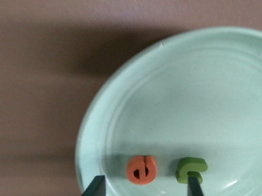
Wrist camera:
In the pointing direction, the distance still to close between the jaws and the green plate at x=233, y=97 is 1.0 cm.
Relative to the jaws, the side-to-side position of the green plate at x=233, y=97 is 6.7 cm right.
